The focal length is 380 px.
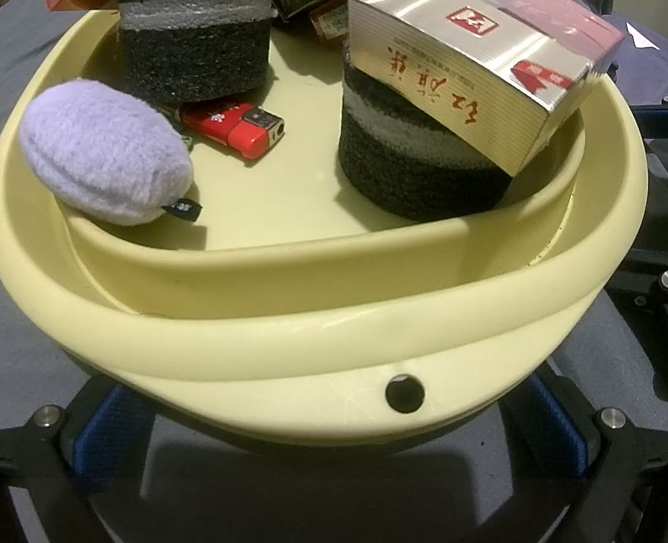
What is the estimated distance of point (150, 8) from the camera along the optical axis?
9.6 cm

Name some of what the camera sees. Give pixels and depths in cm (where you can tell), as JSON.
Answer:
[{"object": "pale yellow basin", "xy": [272, 346]}, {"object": "lilac knitted pouch", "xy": [108, 154]}, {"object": "red lighter", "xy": [235, 126]}, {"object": "black foam disc", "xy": [195, 36], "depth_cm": 10.6}, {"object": "silver-and-red cigarette pack", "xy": [483, 67]}]

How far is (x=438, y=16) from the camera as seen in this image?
0.073 metres

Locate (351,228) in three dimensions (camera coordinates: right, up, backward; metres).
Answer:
(0.006, 0.014, -0.123)

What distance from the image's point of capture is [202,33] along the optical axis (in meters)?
0.106

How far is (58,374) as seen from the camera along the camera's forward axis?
0.097m

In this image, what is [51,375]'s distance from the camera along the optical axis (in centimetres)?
9.7

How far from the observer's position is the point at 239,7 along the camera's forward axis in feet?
0.350

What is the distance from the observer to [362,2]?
0.076 metres

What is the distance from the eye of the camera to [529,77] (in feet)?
0.209
